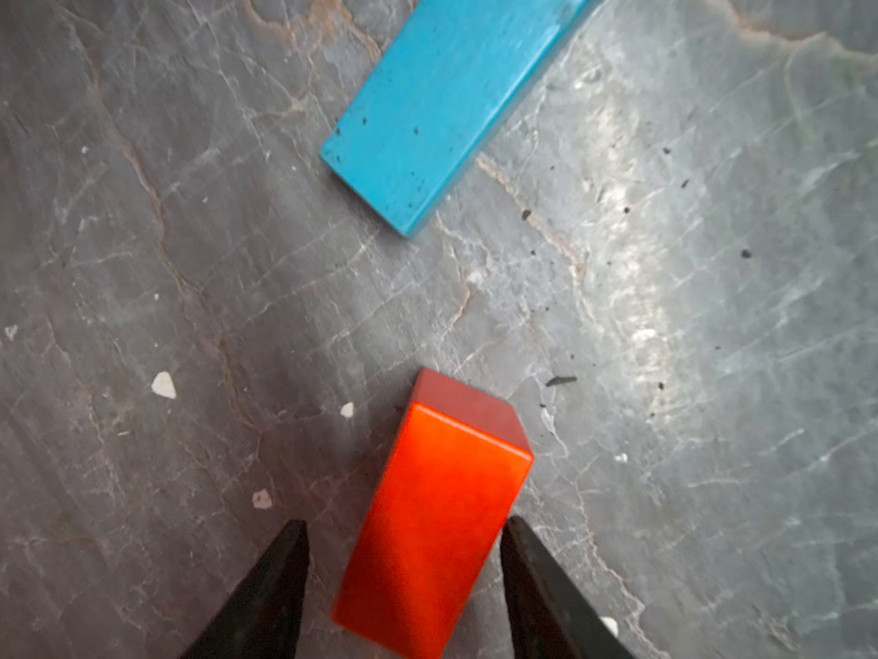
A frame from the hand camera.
Operator: How much approach distance remains between the fingertips and the blue block located at (469, 49) (millimetres)? Reply in plain English.
Robot: Around 38mm to go.
Operator: What lateral and vertical jog brings the TCP onto the line toward the red block located at (461, 457) (millimetres)? Reply in plain English.
Robot: 12mm right and 27mm up in the tool frame.
Operator: What direction, left or right, puts the gripper in line with the blue block located at (469, 49)? Reply in plain English.
Robot: Should be right.
Operator: In the wrist-mounted camera's picture, how far above or below the tool's aim does the blue block located at (469, 49) appear (millimetres)? Reply in plain English.
Robot: I'd say 103mm up.
